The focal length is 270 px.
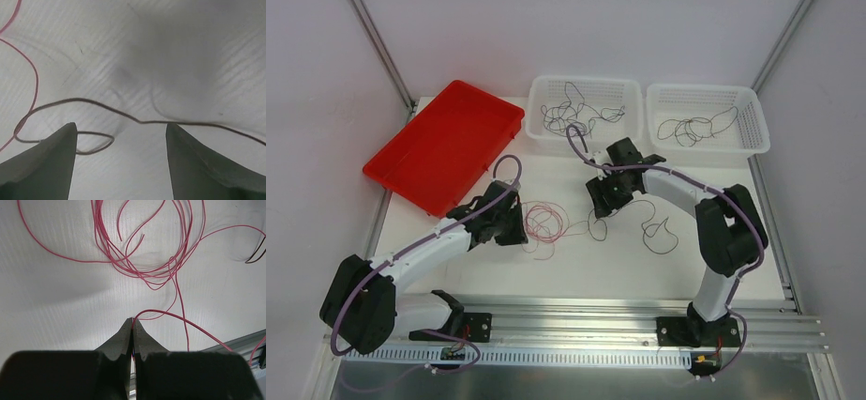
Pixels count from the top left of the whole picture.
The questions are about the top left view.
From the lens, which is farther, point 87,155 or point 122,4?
point 87,155

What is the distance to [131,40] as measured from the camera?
0.571ft

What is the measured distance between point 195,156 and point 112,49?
0.336 ft

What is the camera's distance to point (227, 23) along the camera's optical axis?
6.34 inches

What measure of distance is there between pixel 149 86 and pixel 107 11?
0.187 ft

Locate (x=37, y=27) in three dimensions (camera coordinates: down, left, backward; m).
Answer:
(-0.050, 0.065, -0.180)

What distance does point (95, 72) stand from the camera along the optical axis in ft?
0.614

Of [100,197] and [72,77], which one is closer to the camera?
[72,77]

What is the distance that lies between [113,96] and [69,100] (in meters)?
0.035

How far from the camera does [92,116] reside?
0.203 m

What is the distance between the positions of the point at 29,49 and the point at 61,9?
39mm

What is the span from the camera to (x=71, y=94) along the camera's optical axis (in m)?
0.198

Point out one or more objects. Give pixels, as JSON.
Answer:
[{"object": "dark cable", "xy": [138, 120]}]

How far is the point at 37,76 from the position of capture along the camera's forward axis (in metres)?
0.196

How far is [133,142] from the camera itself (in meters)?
0.207

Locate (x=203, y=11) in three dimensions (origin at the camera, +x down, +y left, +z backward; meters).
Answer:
(-0.053, -0.042, -0.160)

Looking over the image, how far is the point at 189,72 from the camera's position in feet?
0.580
